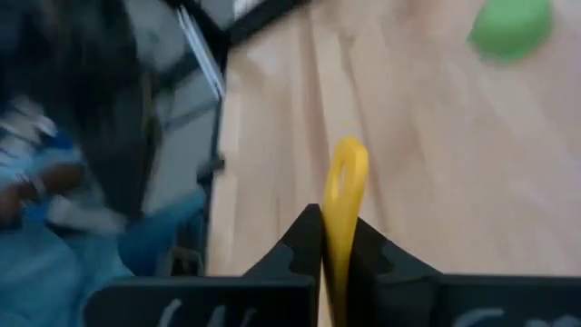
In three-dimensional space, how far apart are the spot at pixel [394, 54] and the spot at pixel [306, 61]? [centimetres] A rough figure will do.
13cm
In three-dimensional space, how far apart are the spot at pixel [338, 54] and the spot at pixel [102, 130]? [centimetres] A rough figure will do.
32cm
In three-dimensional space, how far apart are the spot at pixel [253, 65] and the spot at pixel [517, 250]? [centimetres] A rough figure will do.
44cm
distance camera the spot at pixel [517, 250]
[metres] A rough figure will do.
0.20m
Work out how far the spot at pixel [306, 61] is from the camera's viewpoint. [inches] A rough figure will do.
17in
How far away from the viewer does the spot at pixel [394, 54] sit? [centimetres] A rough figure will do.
33cm
